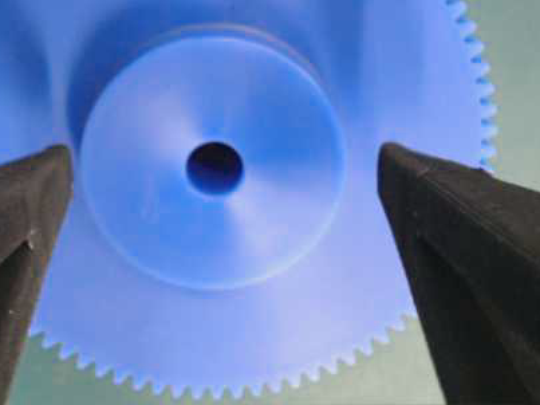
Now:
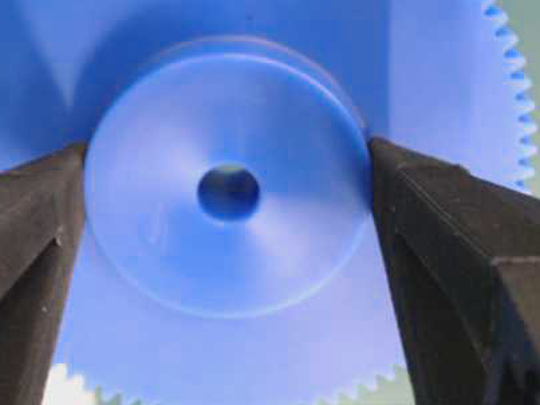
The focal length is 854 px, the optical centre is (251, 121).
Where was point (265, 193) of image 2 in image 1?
moved
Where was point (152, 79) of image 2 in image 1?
moved
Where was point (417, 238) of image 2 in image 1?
on the gripper
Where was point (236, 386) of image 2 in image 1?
out of view
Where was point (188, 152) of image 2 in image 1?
moved
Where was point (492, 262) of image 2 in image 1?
on the gripper
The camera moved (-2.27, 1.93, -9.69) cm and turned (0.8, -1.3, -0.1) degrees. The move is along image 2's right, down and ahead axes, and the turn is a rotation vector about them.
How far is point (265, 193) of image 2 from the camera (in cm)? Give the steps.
Match in image 1: it moved, so can't triangulate
Estimated depth ≈ 16.2 cm
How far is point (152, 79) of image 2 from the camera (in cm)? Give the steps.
Match in image 1: it moved, so can't triangulate
Estimated depth ≈ 15.5 cm
